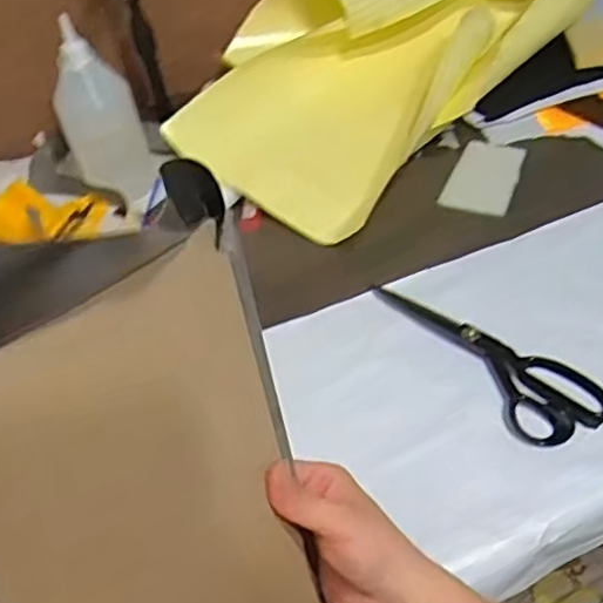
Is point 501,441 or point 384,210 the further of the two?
point 384,210

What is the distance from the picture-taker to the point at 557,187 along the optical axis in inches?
31.22

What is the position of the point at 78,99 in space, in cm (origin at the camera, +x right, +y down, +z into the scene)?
(-22.7, -20.7, 79.9)

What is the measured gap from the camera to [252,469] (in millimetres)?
401

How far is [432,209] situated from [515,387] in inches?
9.90

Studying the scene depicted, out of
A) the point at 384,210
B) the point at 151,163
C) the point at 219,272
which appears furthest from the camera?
the point at 151,163

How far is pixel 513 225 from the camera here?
2.569 feet

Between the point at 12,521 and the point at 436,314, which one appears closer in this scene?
the point at 12,521

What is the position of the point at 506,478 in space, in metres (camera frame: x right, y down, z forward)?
(0.160, 0.138, 0.565)

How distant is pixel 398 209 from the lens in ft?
2.627

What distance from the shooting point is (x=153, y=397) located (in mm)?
321

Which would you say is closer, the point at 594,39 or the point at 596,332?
the point at 596,332

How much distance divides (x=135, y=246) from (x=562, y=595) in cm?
113.3

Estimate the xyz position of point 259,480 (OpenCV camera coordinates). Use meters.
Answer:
(-0.022, 0.098, 0.405)

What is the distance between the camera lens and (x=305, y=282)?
2.559 ft

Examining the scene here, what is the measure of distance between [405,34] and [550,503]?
23.13 inches

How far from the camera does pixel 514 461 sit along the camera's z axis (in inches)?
22.36

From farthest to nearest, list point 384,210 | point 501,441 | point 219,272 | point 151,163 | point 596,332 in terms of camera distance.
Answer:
point 151,163 > point 384,210 > point 596,332 > point 501,441 > point 219,272

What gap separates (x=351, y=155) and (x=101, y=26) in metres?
0.353

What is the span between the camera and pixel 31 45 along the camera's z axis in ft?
2.956

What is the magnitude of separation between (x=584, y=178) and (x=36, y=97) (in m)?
0.640

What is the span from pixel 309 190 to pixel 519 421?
349mm

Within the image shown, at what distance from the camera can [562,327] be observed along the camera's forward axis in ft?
2.300
